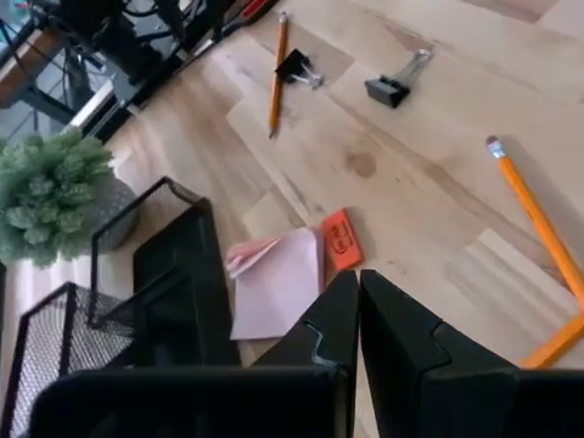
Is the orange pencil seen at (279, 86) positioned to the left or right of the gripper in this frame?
left

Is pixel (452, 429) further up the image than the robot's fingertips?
no

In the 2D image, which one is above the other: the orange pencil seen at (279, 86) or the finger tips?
the orange pencil seen at (279, 86)

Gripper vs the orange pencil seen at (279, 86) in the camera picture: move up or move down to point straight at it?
up

